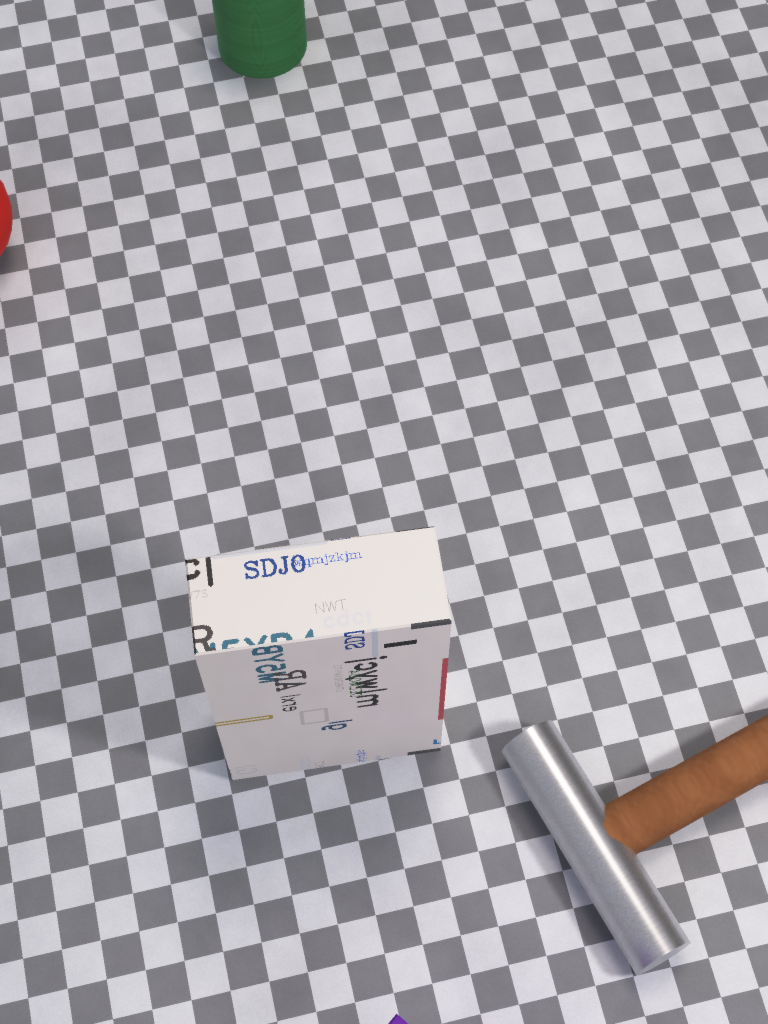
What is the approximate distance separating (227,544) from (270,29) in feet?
0.95

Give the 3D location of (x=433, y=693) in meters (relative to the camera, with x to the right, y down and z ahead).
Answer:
(0.020, 0.074, 0.659)

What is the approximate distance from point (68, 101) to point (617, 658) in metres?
0.43

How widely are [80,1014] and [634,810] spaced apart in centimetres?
24.9

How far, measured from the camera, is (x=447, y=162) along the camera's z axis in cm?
87.5

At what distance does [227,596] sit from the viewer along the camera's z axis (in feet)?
1.95

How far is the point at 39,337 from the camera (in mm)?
828

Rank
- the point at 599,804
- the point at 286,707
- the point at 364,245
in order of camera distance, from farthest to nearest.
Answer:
the point at 364,245, the point at 599,804, the point at 286,707

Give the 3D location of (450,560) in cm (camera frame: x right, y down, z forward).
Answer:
(3.2, 2.3, 77.1)

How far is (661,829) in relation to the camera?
27.28 inches

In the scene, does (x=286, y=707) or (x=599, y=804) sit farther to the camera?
(x=599, y=804)

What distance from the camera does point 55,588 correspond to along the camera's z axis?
2.513ft

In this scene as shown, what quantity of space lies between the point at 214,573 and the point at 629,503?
261 mm

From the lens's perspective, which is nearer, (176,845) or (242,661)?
(242,661)

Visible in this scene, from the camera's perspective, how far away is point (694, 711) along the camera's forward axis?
73.8 cm

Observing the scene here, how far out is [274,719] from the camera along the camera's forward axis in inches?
25.96

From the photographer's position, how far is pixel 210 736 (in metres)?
0.73

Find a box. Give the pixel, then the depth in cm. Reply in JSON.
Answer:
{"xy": [323, 650], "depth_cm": 59.9}
